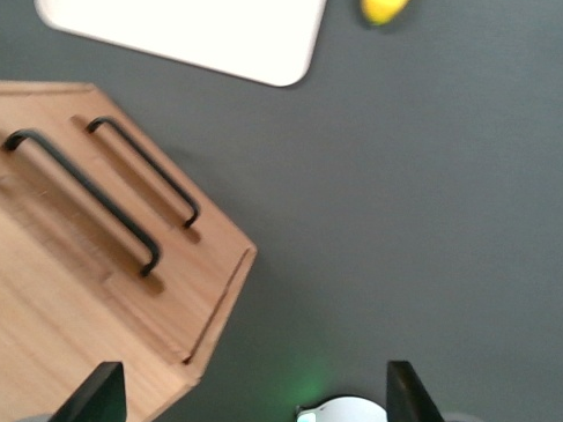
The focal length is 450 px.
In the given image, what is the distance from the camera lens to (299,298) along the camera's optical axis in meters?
0.70

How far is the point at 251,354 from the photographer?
734mm

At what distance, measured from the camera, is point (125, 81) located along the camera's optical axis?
630mm

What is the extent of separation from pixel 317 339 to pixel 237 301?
0.14 metres

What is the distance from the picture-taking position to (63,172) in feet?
1.40

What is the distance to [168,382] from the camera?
363 millimetres

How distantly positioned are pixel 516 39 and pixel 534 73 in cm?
4.9

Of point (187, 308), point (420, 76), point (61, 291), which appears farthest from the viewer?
point (420, 76)

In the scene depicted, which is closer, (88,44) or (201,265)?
(201,265)

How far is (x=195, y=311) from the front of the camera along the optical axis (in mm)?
441

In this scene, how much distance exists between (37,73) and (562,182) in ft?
2.47

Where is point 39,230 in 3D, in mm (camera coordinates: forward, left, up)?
(355, 194, -16)

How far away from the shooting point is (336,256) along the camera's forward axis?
26.39 inches

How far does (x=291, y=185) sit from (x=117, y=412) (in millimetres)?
527

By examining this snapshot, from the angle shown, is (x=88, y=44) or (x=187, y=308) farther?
(x=88, y=44)

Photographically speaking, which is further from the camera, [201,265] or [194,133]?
[194,133]

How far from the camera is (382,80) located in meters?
0.59

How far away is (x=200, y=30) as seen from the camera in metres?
0.60

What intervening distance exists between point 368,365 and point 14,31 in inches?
28.71

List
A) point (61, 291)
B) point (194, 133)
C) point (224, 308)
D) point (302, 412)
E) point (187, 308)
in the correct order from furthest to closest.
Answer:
point (302, 412), point (194, 133), point (224, 308), point (187, 308), point (61, 291)

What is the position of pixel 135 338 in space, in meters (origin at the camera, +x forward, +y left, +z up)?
(0.356, 0.118, -0.103)

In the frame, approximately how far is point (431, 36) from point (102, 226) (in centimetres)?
45.9

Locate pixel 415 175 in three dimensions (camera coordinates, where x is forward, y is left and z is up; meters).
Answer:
(0.624, -0.187, 0.050)
